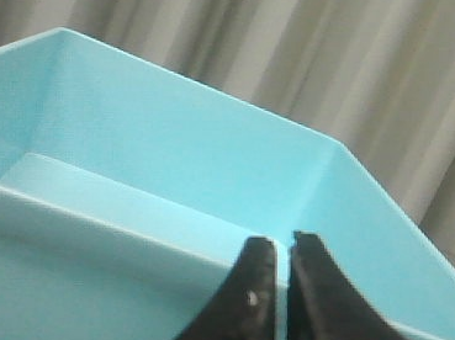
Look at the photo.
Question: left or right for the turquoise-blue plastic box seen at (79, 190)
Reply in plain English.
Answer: Left, judging by the image.

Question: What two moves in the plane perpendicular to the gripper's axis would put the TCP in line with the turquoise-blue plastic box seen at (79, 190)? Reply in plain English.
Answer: Shift 5.6 in to the left and 4.7 in down.

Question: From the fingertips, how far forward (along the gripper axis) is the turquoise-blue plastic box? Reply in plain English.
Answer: 11.9 in or so.

